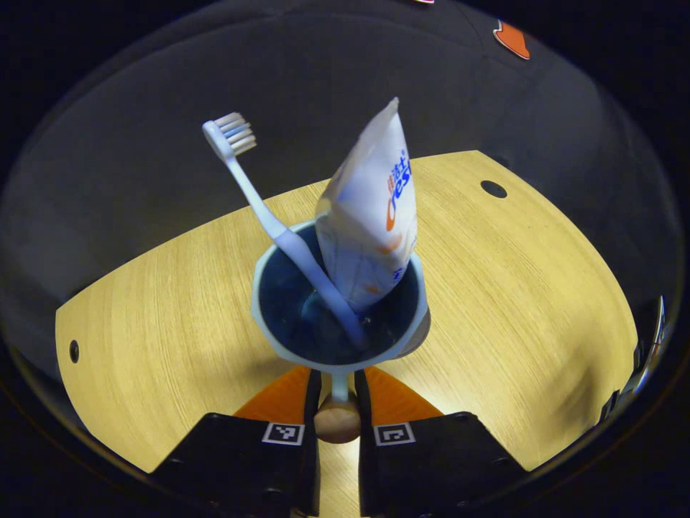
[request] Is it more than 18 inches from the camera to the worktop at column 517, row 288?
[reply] No
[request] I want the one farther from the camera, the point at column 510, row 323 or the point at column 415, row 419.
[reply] The point at column 510, row 323
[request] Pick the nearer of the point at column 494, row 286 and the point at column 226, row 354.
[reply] The point at column 226, row 354
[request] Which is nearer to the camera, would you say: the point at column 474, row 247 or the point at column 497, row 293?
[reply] The point at column 497, row 293
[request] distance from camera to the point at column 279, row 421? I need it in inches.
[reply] 2.5 inches
